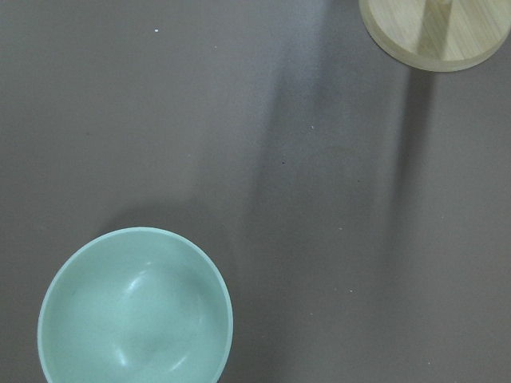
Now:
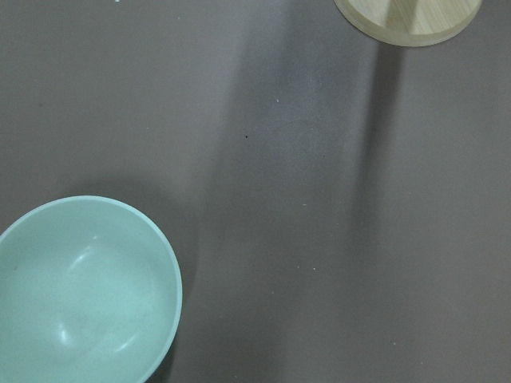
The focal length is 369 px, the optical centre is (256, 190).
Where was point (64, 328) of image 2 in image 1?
[117, 347]
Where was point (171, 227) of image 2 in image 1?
[213, 250]
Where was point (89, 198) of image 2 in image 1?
[143, 229]
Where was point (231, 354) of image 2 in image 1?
[274, 372]
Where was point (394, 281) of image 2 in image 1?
[428, 303]
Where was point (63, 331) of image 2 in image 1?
[116, 350]
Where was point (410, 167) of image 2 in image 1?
[443, 192]
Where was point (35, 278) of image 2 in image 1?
[91, 301]
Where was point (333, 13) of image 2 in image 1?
[365, 40]
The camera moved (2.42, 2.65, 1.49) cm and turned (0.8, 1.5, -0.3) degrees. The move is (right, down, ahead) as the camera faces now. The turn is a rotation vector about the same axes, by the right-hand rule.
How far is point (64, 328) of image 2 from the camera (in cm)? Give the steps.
Match in image 1: (117, 347)
Lens distortion: small
With the camera's turn undone = (117, 347) rotated by (-0.8, -1.5, 0.3) degrees = (104, 354)
Disparity in x = 104 − 64 = 40 px
Pixels from centre = 104 − 256 = -152 px
Depth = (focal length × move right − pixels from centre × move ahead) / disparity = (369 × 2.42 − (-152) × 1.49) / 40 = (892.98 − (-226.48)) / 40 = 1119.46 / 40 = 28.0 cm
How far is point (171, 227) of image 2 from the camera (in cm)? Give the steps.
Match in image 1: (213, 250)
Lens distortion: small
With the camera's turn undone = (213, 250) rotated by (-0.8, -1.5, 0.3) degrees = (203, 255)
Disparity in x = 203 − 171 = 32 px
Pixels from centre = 203 − 256 = -53 px
Depth = (focal length × move right − pixels from centre × move ahead) / disparity = (369 × 2.42 − (-53) × 1.49) / 32 = (892.98 − (-78.97)) / 32 = 971.95 / 32 = 30.4 cm
